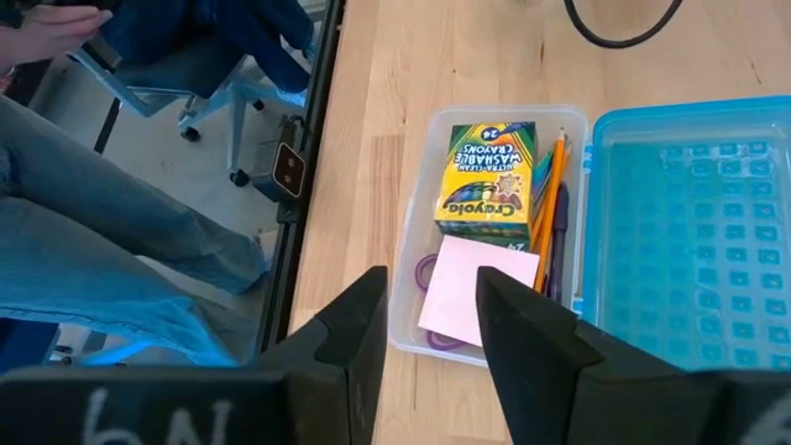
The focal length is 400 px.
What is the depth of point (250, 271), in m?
1.163
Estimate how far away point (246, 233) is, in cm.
132.3
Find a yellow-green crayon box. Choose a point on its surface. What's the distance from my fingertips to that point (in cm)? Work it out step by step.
Where the fingertips would meet: at (430, 290), depth ≈ 10.9 cm
Yellow-green crayon box: at (487, 176), depth ≈ 31.9 cm
Forward = object depth - fingertip depth = 31.9 - 10.9 = 21.0 cm
Right of the fingertips ≈ 6.6 cm
Down from the fingertips ≈ -5.5 cm
Straight-line distance = √(forward² + right² + down²) = √(21.0² + 6.6² + (-5.5)²) = 22.7 cm
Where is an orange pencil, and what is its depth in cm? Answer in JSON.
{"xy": [553, 186], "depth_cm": 32.2}
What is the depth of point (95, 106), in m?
1.856
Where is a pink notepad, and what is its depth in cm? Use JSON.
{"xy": [455, 287], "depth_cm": 31.2}
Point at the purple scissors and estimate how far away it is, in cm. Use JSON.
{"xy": [431, 275], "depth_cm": 32.1}
